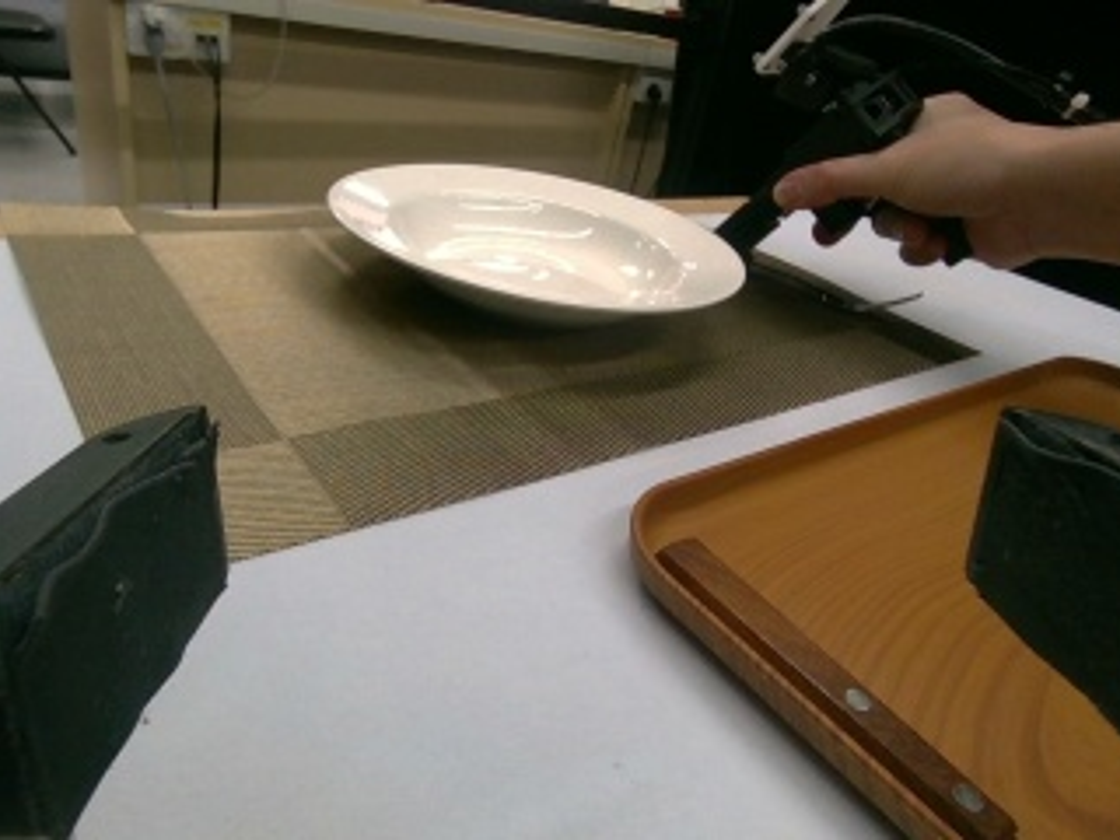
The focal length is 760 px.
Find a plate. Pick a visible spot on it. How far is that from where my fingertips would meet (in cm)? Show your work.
Where the fingertips would meet: at (582, 433), depth ≈ 11.2 cm
Plate: at (547, 250), depth ≈ 44.3 cm
Forward = object depth − fingertip depth = 44.3 − 11.2 = 33.1 cm
Right of the fingertips ≈ 1.0 cm
Down from the fingertips ≈ -10.1 cm
Distance = √(forward² + right² + down²) = √(33.1² + 1.0² + (-10.1)²) = 34.6 cm
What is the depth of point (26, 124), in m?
2.996
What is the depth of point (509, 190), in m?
0.464
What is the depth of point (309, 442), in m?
0.253
